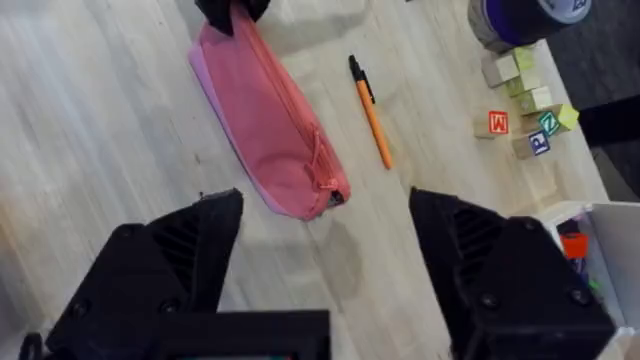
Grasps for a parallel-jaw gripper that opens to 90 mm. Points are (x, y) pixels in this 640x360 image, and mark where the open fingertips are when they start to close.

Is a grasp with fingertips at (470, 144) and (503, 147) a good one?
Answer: No

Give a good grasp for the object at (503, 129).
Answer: [[467, 116], [503, 136]]

